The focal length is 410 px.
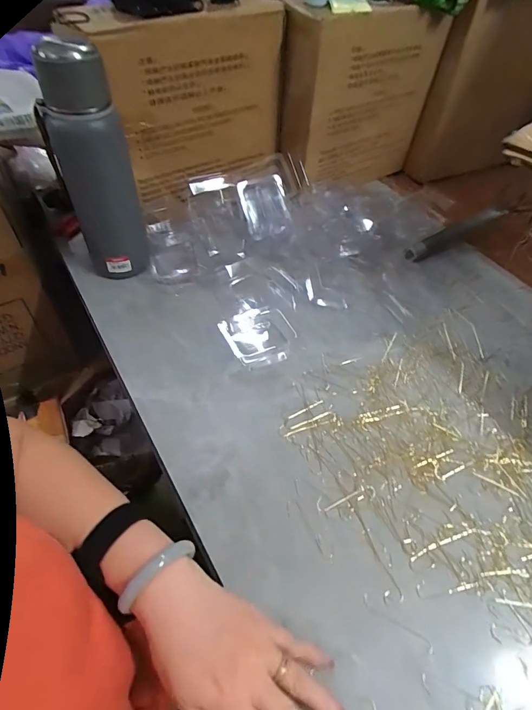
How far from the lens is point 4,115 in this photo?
54.1 centimetres

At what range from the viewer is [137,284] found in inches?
23.65

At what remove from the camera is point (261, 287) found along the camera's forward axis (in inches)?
24.53

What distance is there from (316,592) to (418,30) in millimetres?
791

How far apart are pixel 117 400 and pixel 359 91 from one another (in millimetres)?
703

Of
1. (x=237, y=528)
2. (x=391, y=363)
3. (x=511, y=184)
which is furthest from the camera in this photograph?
(x=511, y=184)

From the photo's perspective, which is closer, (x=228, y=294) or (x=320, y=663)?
(x=320, y=663)

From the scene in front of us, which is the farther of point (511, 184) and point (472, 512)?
point (511, 184)

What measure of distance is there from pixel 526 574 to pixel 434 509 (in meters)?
0.092

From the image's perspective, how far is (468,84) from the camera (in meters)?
0.742

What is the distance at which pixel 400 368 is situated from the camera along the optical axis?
52.4 cm

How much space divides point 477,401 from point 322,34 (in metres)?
0.537

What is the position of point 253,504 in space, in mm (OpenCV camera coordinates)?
(-13, 148, 408)

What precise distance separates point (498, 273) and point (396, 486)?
439mm

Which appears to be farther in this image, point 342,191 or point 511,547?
point 342,191

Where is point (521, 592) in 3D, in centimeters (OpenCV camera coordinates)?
(23.2, 21.5, 37.2)

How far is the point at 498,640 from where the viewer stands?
349 millimetres

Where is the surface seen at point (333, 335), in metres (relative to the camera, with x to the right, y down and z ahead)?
(0.090, -0.026, 0.549)

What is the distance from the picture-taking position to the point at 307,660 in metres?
0.322

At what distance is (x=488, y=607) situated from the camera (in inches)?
14.32

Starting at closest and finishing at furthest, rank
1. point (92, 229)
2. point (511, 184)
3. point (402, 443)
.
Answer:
point (402, 443)
point (92, 229)
point (511, 184)

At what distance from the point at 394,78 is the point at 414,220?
0.766ft

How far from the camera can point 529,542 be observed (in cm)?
40.1
